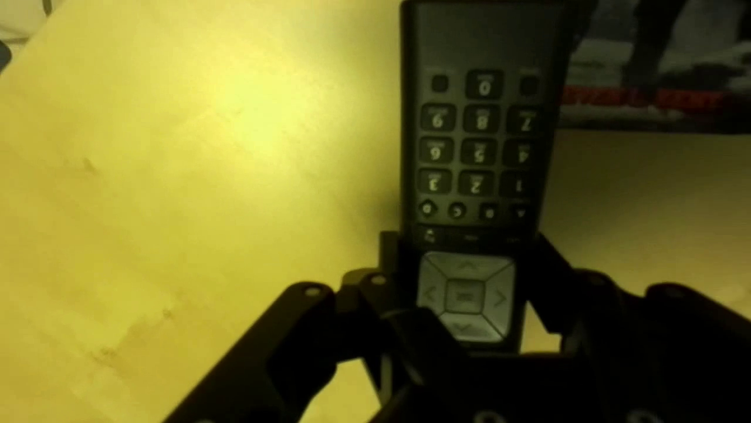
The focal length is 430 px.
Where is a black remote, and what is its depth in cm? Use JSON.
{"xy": [478, 153], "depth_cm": 12.9}
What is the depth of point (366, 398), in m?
0.246
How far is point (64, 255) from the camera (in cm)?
21.2
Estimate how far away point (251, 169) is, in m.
0.198
